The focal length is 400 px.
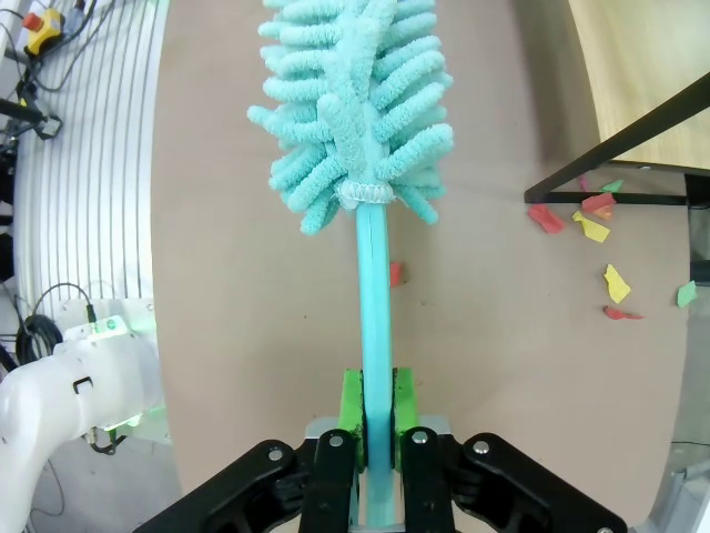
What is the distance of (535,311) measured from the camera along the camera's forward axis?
0.334m

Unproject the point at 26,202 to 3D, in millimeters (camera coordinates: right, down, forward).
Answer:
(-706, -168, 692)

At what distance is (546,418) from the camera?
33.2cm

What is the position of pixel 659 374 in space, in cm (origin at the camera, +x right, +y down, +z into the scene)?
(30.2, 9.2, 29.8)

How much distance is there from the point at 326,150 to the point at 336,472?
0.301ft

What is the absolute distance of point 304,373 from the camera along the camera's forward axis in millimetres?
397

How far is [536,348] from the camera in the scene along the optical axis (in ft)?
1.096

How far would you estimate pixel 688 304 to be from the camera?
287mm

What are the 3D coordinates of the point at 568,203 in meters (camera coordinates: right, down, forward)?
(0.200, -0.067, 0.321)

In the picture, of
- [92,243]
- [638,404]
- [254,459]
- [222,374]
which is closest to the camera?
[254,459]

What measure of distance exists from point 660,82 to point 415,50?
0.202m

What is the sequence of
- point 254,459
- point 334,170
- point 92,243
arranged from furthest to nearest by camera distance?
point 92,243 → point 334,170 → point 254,459

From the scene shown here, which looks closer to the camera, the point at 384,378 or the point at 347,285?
the point at 384,378

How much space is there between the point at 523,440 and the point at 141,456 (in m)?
1.384

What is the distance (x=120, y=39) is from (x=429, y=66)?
78.8 centimetres

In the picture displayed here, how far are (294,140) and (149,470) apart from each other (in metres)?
1.517

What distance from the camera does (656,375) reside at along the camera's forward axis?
29.9 cm

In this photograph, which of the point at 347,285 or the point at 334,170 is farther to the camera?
the point at 347,285

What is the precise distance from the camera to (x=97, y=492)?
1.341m

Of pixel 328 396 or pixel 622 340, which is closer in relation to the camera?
pixel 622 340

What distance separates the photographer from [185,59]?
1.389 feet

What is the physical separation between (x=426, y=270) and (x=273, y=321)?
0.527ft

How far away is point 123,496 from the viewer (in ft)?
4.251
